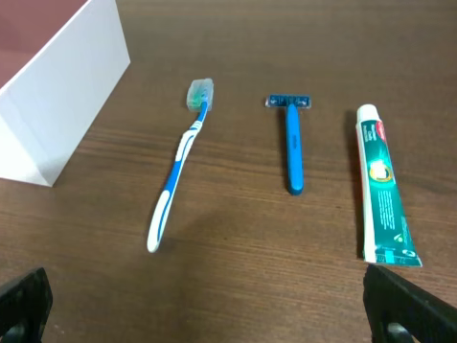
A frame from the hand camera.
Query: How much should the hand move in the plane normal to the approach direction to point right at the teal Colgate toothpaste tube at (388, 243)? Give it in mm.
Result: Right 127 mm and down 59 mm
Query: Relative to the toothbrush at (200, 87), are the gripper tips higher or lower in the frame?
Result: Lower
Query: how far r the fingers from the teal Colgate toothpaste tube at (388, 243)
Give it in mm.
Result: Around 171 mm
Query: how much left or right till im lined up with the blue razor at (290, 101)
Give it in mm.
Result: Right 89 mm
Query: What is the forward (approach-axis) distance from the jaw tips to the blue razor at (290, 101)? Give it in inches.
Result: Around 9.4 in
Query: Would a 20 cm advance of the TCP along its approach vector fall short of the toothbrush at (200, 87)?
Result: Yes
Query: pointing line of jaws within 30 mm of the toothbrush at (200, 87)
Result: Yes
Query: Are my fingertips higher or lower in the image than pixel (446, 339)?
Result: Higher
